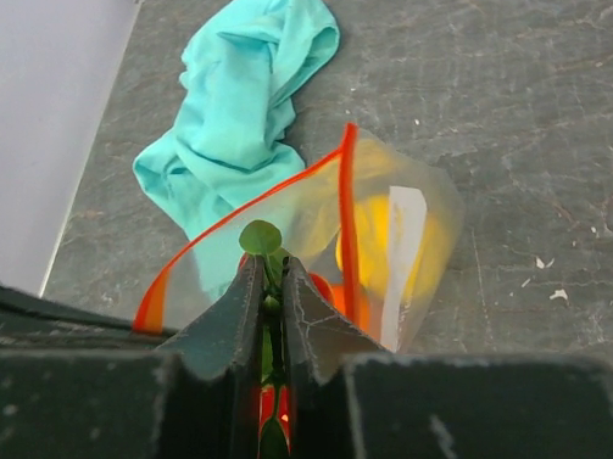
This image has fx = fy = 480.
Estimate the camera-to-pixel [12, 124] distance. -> about 63.2 cm
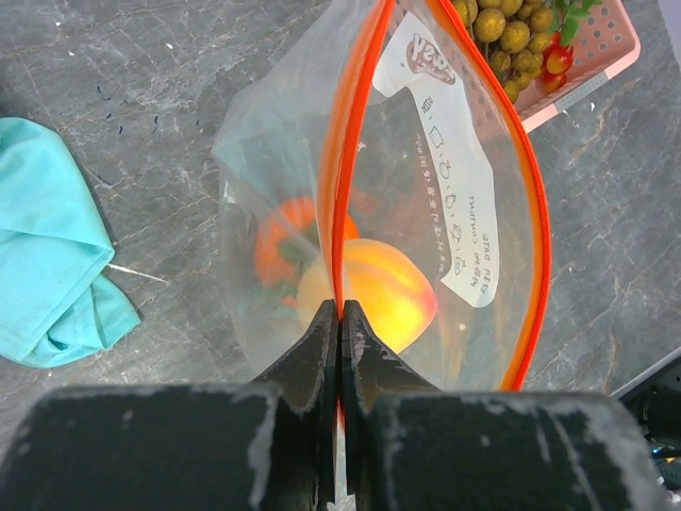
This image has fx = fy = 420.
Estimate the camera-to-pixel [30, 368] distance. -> about 29.2 cm
